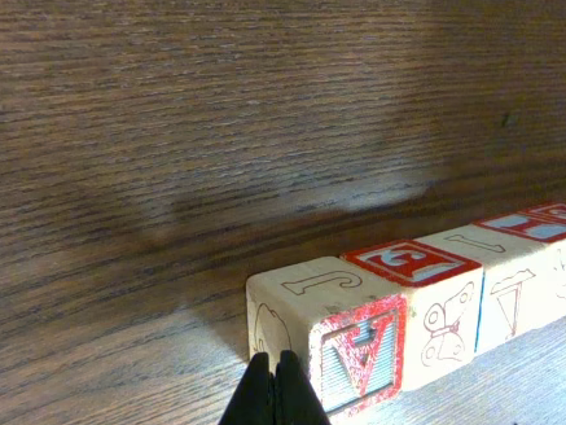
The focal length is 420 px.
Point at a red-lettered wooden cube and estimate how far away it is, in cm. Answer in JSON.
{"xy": [437, 276], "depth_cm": 11.0}
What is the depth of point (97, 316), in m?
0.097
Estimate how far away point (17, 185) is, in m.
0.084
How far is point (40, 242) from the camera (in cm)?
8.8
